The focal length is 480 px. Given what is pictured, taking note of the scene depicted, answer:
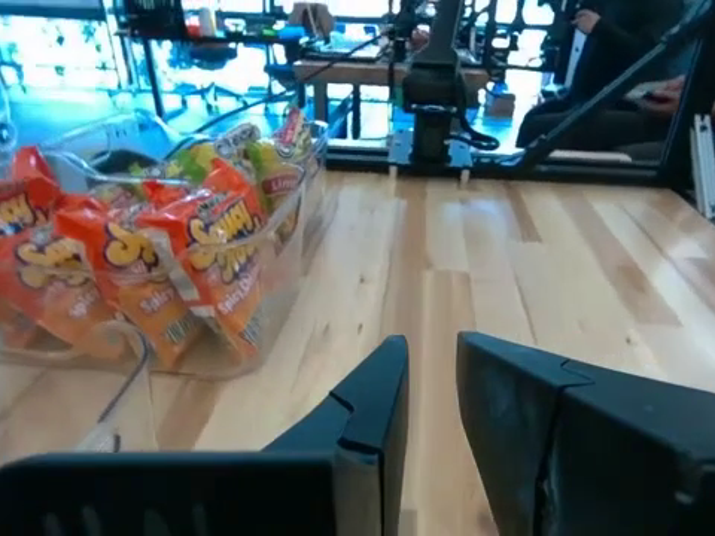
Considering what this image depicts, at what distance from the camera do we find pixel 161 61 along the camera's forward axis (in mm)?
3366

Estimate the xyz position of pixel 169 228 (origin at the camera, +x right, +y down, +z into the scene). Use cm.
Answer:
(-11.9, -2.5, 31.3)

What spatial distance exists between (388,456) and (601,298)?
1.410 feet

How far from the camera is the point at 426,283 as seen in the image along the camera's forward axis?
0.454 meters

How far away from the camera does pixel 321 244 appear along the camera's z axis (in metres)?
0.533

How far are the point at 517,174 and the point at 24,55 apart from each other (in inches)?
164.82

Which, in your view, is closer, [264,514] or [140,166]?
[264,514]

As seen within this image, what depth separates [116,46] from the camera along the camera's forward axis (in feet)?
11.461

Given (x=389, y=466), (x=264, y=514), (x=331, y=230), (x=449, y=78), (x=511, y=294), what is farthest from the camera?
(x=449, y=78)

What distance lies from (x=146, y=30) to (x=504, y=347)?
143.27 inches

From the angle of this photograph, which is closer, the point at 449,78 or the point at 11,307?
the point at 11,307

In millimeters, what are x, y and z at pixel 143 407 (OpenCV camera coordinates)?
(-136, 89, 314)

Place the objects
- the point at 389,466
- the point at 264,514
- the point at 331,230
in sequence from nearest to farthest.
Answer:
the point at 264,514 < the point at 389,466 < the point at 331,230

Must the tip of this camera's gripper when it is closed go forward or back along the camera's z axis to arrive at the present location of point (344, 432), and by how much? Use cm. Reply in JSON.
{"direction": "back", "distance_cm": 4.6}

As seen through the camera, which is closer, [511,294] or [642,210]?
[511,294]

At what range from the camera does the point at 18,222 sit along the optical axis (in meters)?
0.390

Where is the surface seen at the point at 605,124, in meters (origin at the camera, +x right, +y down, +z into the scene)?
(0.418, -0.242, 0.787)

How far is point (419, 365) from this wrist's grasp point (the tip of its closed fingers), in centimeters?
24.8

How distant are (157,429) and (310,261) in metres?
0.235

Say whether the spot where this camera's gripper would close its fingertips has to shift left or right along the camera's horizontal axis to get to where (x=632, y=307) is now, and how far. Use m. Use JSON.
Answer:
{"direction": "right", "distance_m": 0.229}

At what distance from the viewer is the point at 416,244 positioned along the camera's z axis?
0.532 meters

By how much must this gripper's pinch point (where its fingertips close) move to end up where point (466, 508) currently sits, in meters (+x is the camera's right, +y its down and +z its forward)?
(0.041, 0.106, 0.139)

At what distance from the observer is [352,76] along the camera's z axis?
212.4 centimetres

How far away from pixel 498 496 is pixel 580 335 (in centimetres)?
34.2

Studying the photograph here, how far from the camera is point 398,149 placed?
76.8cm

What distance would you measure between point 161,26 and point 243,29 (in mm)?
518

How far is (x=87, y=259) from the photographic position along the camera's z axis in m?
0.326
